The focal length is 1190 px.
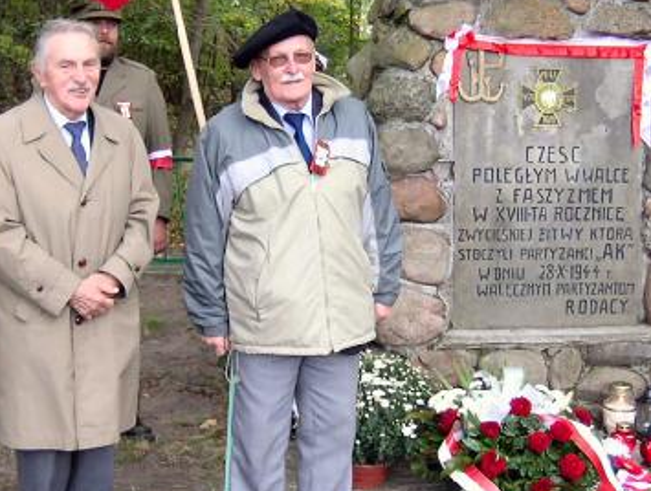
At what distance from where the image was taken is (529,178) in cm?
578

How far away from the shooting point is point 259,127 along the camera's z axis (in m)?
4.15

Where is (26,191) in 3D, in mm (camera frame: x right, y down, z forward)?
(-959, -173, 3811)

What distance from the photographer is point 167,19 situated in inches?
600

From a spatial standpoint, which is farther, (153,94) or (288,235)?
(153,94)

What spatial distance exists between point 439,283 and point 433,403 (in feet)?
2.65

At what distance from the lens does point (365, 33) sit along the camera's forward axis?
17.8 m

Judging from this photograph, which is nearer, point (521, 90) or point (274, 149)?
point (274, 149)

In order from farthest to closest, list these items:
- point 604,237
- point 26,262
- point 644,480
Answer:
1. point 604,237
2. point 644,480
3. point 26,262

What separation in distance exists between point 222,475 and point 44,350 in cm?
181

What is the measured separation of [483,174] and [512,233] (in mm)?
326

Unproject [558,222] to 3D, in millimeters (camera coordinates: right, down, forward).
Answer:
(1146, -112, 5847)

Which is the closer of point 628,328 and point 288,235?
point 288,235

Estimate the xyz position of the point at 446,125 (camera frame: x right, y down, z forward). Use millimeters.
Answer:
(578, -573, 5677)

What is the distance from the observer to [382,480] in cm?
522

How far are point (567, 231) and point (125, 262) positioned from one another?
106 inches

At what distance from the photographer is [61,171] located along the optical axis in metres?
3.86

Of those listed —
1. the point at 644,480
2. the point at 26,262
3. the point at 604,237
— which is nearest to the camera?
the point at 26,262

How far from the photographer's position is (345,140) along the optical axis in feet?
13.8

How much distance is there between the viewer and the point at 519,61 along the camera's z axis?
571 cm

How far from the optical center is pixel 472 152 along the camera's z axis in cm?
571

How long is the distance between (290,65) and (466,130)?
1820mm

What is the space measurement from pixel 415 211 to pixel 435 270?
0.30 metres
